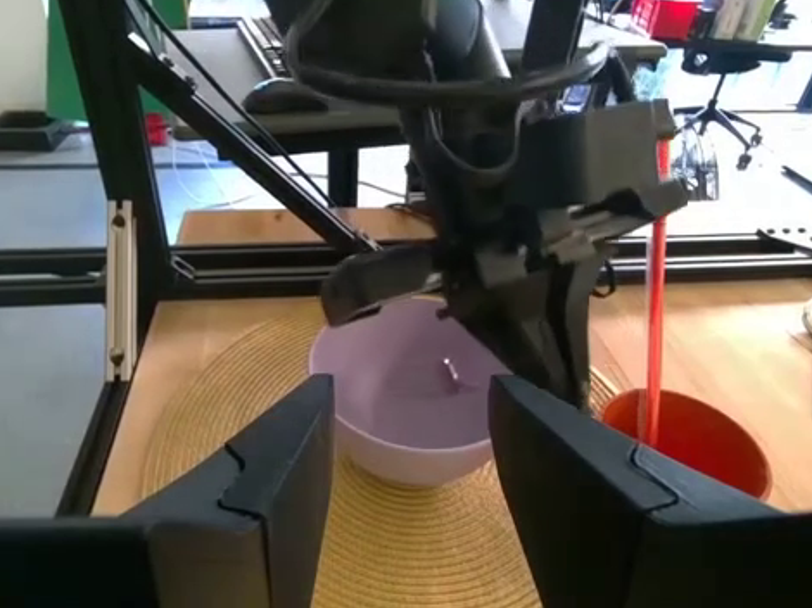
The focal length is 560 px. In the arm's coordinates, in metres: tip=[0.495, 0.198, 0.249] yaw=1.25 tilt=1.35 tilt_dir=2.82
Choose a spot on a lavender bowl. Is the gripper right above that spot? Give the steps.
Lavender bowl: at (408, 411)
Spot straight below the gripper: below the picture
Gap right in the picture ≈ 0.015 m
Gap up in the picture ≈ 0.226 m
Picture right, in the arm's axes = (cos(yaw), sin(yaw)) = (cos(1.25), sin(1.25)) = (0.315, 0.949)
Picture up, in the arm's axes = (-sin(yaw), cos(yaw)) = (-0.949, 0.315)
Move = gap right × picture right + gap up × picture up = 0.015 × (0.315, 0.949) + 0.226 × (-0.949, 0.315) = (-0.210, 0.085) m
Target = tip + move = (0.495, 0.198) + (-0.210, 0.085) = (0.285, 0.283) m
Distance to move = √((-0.210)² + 0.085²) = 0.227 m
Lined up (within 0.02 m)? 0.227 ≥ 0.02, so no
